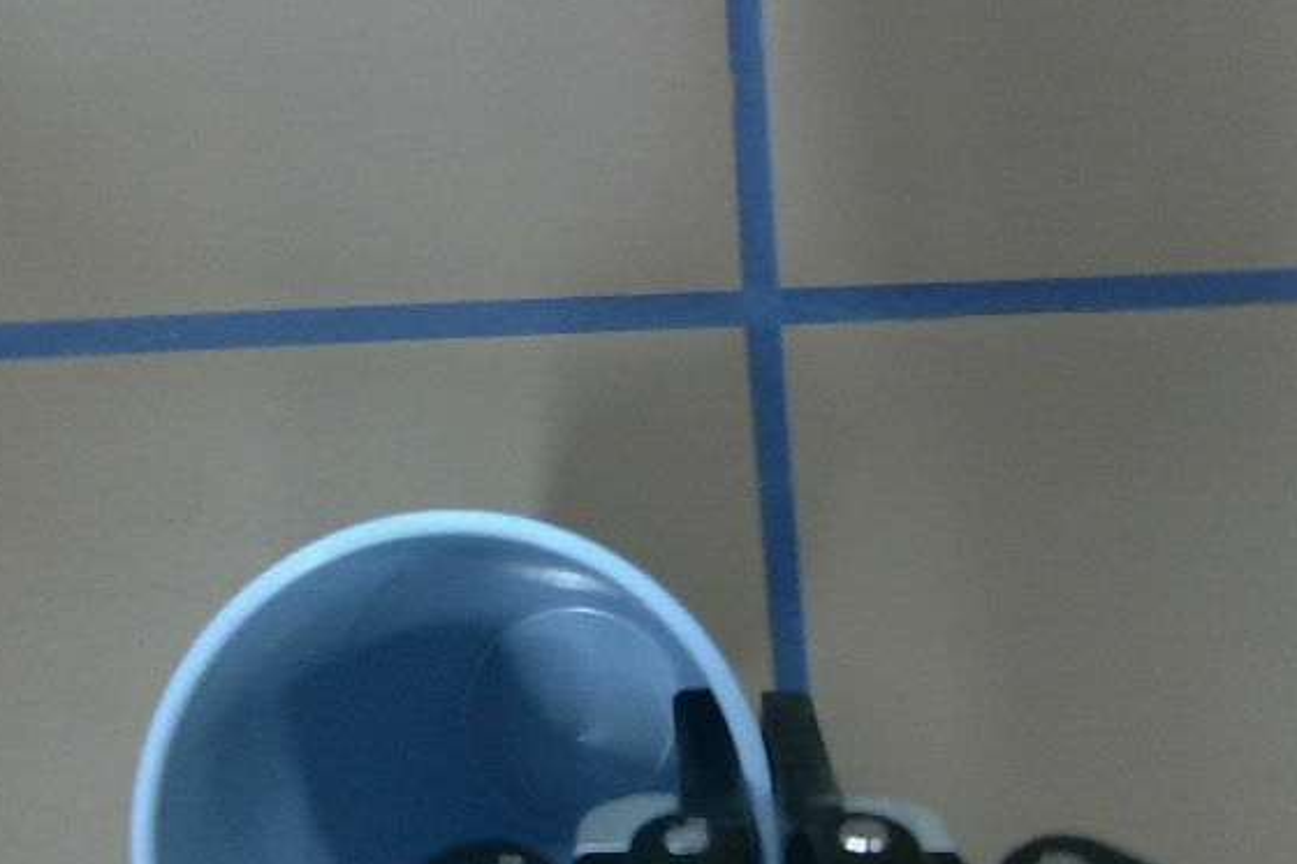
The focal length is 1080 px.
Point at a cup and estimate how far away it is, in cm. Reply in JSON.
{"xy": [443, 679], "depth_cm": 22.0}
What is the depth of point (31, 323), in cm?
28.7
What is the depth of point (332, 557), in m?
0.16
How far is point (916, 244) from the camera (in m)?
0.29
